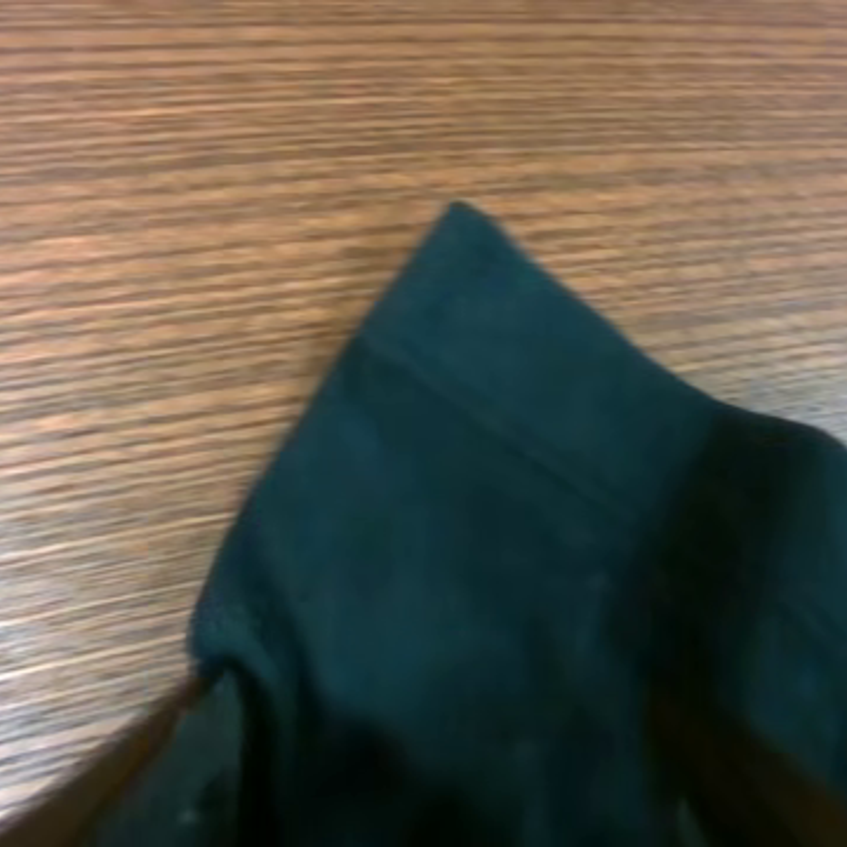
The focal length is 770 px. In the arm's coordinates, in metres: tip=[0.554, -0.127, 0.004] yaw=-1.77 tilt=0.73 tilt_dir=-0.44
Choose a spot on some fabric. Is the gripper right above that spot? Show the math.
Fabric: pixel (582, 624)
Going straight down, the gripper lands at: (429, 690)
Offset right in the image ≈ 0.022 m
Offset up in the image ≈ 0.009 m
Image right, in the arm's axes = (cos(yaw), sin(yaw)) = (cos(-1.77), sin(-1.77)) = (-0.198, -0.980)
Image up, in the arm's axes = (-sin(yaw), cos(yaw)) = (0.980, -0.198)
Move = offset right × image right + offset up × image up = 0.022 × (-0.198, -0.980) + 0.009 × (0.980, -0.198) = (0.004, -0.023) m
Goal = tip + move = (0.554, -0.127) + (0.004, -0.023) = (0.558, -0.150) m
Distance to move = √(0.004² + (-0.023)²) = 0.023 m
Lined up (within 0.02 m)? 0.023 ≥ 0.02, so no
